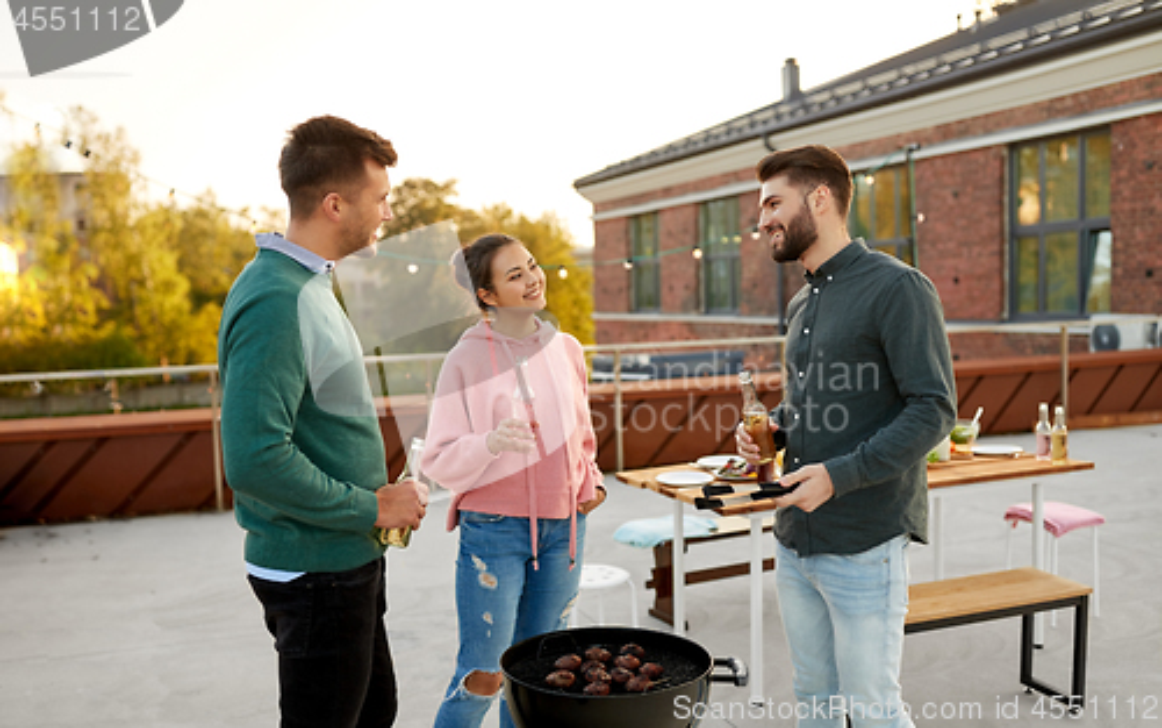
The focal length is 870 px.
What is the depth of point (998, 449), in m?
4.203
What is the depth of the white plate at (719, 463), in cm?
414.5
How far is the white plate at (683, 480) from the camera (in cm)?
375.8
